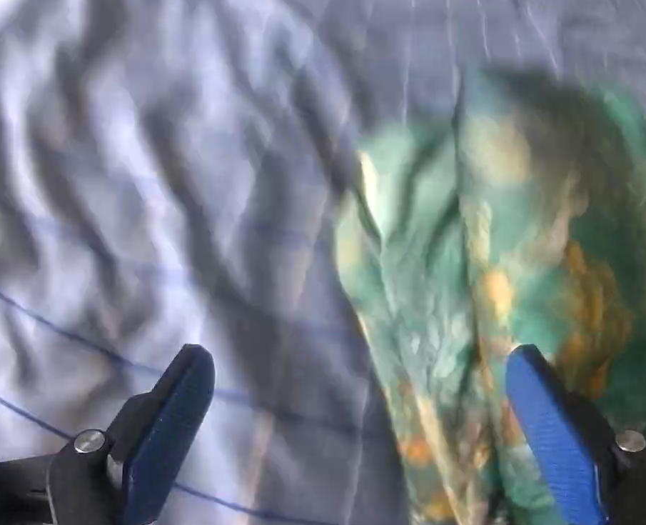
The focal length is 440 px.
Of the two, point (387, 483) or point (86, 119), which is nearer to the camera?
point (387, 483)

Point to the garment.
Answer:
[542, 261]

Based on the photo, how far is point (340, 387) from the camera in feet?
0.769

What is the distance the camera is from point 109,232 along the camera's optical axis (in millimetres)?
241

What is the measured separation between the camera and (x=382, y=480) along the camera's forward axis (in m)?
0.210

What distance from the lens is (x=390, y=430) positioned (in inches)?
8.93

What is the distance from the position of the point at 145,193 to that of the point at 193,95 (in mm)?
95

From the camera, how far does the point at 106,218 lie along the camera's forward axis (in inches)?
9.60

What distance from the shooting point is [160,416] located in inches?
3.15

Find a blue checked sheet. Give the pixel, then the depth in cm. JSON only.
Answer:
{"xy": [78, 153], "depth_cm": 25.7}

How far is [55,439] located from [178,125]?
0.215 m

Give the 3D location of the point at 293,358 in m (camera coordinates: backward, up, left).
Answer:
(-0.236, -0.052, 0.016)

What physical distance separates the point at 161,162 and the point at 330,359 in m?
0.162

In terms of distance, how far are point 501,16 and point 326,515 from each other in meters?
0.635

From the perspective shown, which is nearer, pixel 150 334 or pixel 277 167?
pixel 150 334

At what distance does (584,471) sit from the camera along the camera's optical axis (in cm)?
6.2

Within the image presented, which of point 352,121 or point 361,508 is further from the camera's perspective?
point 352,121

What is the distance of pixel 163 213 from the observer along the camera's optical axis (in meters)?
0.252

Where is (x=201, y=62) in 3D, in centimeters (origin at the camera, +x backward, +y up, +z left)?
(-32.2, 15.9, 10.1)
